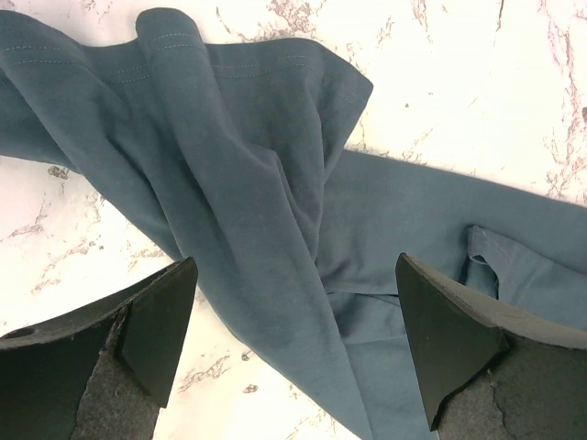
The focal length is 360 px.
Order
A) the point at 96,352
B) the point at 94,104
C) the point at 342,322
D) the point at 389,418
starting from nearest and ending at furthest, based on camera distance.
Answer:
1. the point at 96,352
2. the point at 94,104
3. the point at 342,322
4. the point at 389,418

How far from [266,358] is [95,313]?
15.5 centimetres

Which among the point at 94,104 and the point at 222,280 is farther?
the point at 222,280

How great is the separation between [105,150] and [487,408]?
0.187 meters

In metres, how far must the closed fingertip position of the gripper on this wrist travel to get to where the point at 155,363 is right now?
0.064

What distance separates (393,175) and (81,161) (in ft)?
0.655

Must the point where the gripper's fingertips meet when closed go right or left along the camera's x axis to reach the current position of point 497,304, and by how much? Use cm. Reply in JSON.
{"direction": "right", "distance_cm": 5.4}

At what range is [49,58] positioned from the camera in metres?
0.166

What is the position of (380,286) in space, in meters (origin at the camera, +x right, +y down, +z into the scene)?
(0.060, 0.048, 0.264)

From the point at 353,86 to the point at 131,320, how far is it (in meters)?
0.206

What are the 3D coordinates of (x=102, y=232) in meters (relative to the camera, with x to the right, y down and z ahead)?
(-0.119, 0.007, 0.217)

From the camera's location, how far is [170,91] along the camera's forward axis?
187mm

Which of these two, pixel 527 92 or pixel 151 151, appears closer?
pixel 151 151

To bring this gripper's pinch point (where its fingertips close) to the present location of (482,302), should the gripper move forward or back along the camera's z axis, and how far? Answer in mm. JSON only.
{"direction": "back", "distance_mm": 55}

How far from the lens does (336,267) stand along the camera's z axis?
255 mm

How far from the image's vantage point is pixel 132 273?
0.739 feet

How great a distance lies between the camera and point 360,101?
0.803ft

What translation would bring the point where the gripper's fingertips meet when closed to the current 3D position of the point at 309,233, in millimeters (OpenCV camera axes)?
(8, -11, 68)

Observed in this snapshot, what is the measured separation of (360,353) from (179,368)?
0.132m

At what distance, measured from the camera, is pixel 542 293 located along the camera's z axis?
309 mm

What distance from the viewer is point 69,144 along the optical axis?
0.175 meters

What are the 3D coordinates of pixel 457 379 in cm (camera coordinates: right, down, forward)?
(4.1, 4.1, 9.2)

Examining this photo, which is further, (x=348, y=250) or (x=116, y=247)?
(x=348, y=250)

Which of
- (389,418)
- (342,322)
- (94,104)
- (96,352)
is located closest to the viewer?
(96,352)

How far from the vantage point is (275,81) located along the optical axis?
224mm

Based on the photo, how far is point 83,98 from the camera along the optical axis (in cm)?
17.3

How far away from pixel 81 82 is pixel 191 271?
11.3cm
